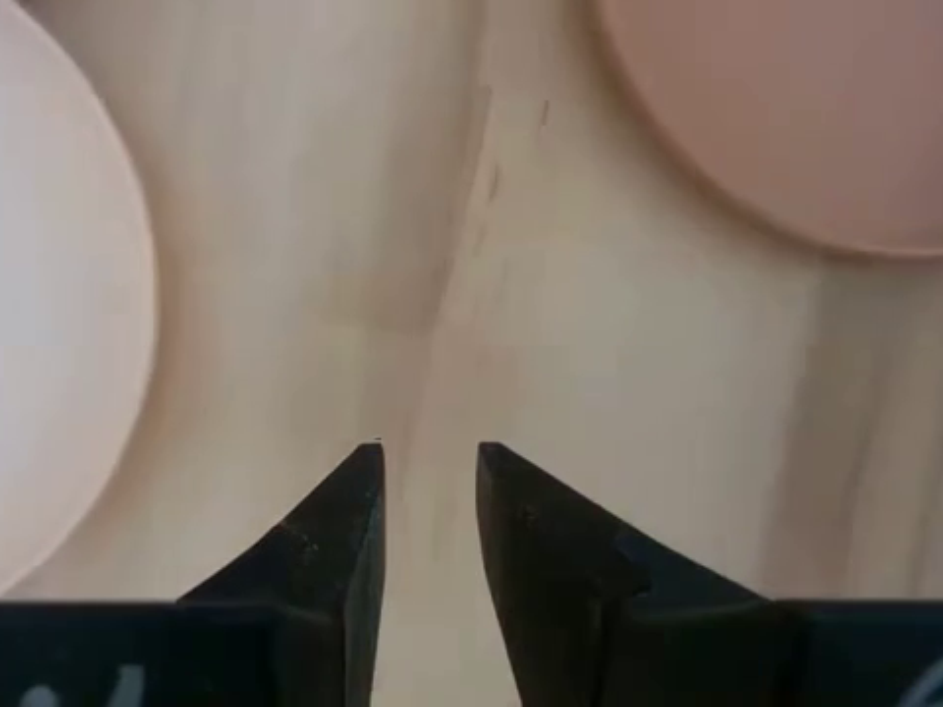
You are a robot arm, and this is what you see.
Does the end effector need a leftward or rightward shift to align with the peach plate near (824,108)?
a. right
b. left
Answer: a.
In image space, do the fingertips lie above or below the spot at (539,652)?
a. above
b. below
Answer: a.
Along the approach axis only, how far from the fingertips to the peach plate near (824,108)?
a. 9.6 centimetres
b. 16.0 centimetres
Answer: a.
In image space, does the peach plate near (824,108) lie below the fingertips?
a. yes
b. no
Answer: b.
